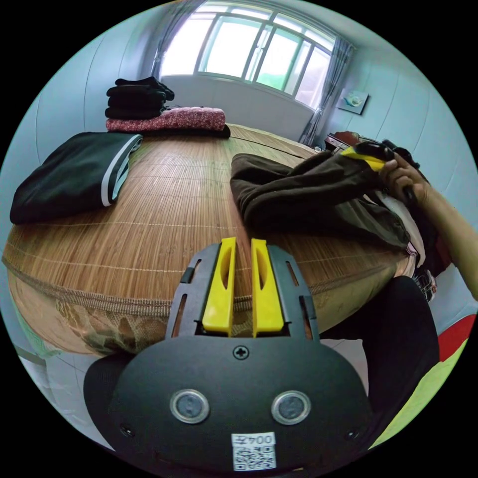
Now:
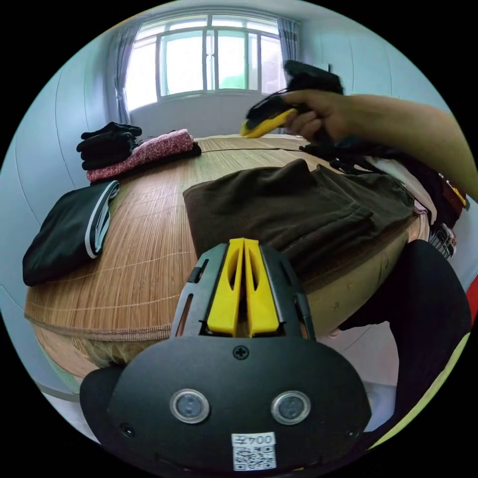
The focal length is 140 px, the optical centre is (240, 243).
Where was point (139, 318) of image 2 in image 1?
[167, 288]
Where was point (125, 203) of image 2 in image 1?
[147, 160]
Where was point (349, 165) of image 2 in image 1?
[360, 192]
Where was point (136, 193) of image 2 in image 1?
[160, 154]
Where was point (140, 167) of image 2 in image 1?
[166, 130]
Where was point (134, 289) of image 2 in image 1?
[161, 252]
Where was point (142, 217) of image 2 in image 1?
[170, 179]
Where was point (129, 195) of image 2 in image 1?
[152, 153]
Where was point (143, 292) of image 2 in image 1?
[174, 257]
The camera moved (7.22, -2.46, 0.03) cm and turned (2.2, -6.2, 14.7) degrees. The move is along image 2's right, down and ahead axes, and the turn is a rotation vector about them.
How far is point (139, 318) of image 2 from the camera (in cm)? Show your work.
Same point in image 1: (167, 288)
Lens distortion: too large to triangulate
Depth ~ 12.0 cm
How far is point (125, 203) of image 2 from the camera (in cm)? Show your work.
Same point in image 1: (147, 160)
Lens distortion: too large to triangulate
Depth ~ 29.7 cm
